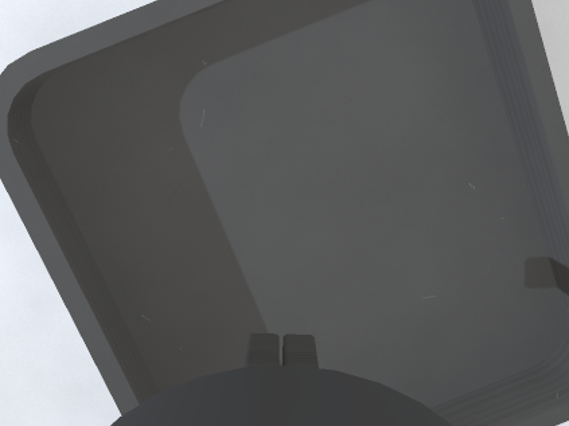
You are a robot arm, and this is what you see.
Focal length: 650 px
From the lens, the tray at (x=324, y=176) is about 8.3 inches away.
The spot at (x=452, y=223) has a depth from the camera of 8.7 inches.
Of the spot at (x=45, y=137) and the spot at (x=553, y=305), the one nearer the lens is the spot at (x=45, y=137).
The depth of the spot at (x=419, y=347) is 9.1 inches.
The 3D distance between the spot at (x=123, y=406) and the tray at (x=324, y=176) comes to 3.7 inches.
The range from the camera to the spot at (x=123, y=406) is 7.8 inches.
